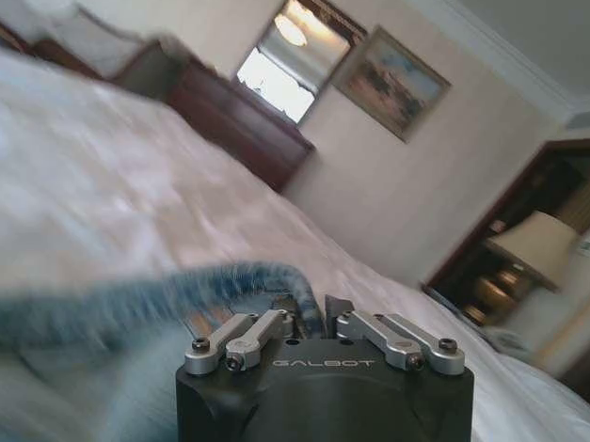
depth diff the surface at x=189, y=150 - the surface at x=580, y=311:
-0.81 m
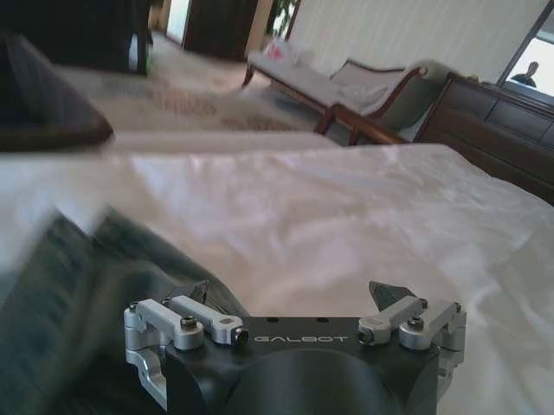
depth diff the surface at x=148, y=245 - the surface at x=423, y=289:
-0.20 m
